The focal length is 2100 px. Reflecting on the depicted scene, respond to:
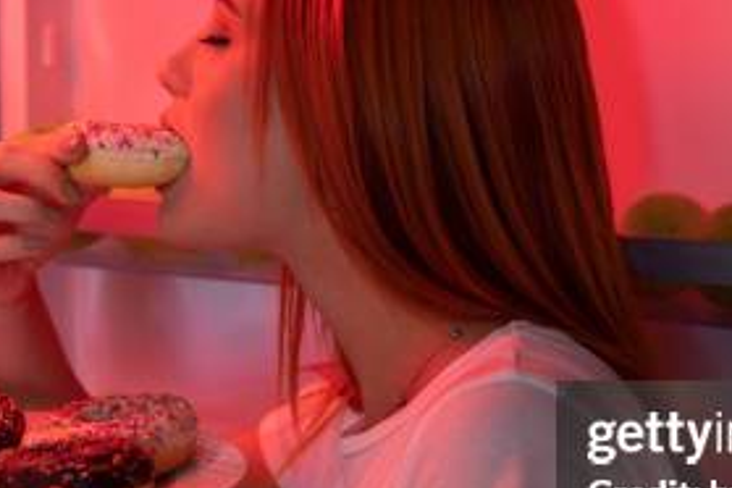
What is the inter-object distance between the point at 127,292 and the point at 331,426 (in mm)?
516

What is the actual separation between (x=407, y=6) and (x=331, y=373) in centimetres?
36

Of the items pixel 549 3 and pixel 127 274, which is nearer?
pixel 549 3

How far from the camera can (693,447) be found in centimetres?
148

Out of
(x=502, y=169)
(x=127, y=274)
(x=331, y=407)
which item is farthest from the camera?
(x=127, y=274)

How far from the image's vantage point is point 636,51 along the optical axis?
1617 millimetres

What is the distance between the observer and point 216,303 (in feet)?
6.21

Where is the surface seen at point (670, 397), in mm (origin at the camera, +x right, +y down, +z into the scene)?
(205, 104, 1412)

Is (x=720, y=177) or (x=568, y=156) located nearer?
(x=568, y=156)

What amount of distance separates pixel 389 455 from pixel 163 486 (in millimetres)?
149

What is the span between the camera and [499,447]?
3.87ft

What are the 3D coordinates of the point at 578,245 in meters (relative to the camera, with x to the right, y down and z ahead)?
(0.13, 0.00, 1.29)

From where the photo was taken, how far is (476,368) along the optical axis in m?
1.24

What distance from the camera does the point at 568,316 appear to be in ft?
4.25

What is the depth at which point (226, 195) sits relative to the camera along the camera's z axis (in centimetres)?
131

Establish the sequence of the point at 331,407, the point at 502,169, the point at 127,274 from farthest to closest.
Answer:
1. the point at 127,274
2. the point at 331,407
3. the point at 502,169

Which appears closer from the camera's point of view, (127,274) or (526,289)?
(526,289)

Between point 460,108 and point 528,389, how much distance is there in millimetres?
173

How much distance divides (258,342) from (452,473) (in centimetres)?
71

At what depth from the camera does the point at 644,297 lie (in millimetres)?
1499

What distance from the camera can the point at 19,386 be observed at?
5.10 ft

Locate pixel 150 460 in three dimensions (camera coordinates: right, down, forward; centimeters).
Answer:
(-13, 13, 128)

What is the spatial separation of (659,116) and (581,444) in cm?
45
